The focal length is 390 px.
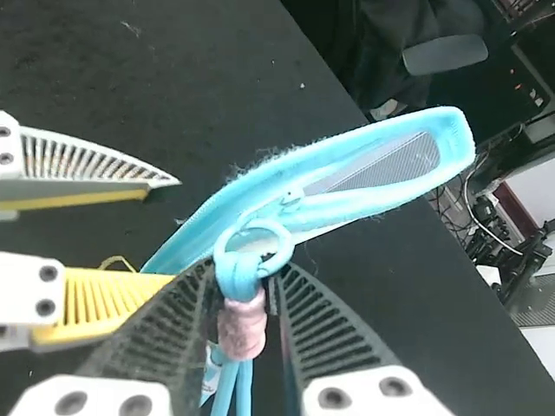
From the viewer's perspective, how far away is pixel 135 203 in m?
0.326

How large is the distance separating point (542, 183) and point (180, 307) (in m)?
1.847

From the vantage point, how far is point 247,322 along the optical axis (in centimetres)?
12.6

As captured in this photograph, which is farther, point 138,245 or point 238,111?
point 238,111

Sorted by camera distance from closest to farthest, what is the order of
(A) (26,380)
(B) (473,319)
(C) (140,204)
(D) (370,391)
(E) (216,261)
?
(D) (370,391)
(E) (216,261)
(A) (26,380)
(C) (140,204)
(B) (473,319)

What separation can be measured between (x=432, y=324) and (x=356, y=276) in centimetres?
9.7

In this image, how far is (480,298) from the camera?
445 mm

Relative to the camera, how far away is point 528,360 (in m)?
0.439

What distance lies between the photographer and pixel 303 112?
43.7 cm

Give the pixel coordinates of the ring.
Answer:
(253, 246)

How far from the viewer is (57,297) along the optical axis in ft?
0.411

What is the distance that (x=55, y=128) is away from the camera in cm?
32.3

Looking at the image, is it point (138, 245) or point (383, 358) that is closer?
point (383, 358)

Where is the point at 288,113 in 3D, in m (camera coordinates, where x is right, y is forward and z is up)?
(0.017, 0.428, 0.100)

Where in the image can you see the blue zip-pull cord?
(242, 325)

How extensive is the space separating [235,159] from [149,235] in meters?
0.111

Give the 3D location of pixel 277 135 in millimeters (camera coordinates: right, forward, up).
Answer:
(6, 411, 72)

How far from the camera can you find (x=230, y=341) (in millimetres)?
130

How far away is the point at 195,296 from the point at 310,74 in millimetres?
404
